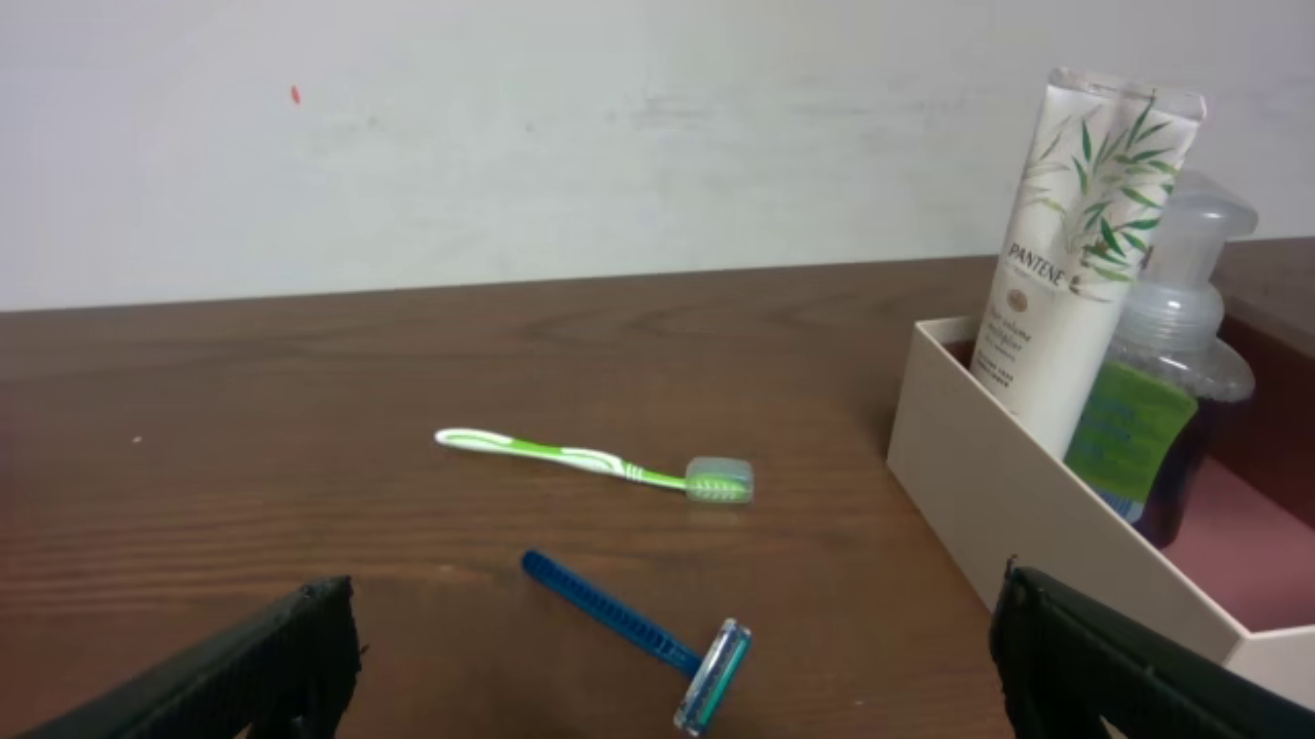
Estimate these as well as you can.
**Question:** Along whichever side is longest, how long is the white Pantene tube?
**Answer:** Approximately 127 mm.

**Question:** Can you estimate how wide the white Pantene tube actually is?
**Answer:** Approximately 51 mm.

**Question:** Guess how far the green toothbrush is from the lens.
**Answer:** Approximately 355 mm.

**Question:** How much distance separates the camera from the white Pantene tube?
**Answer:** Approximately 234 mm.

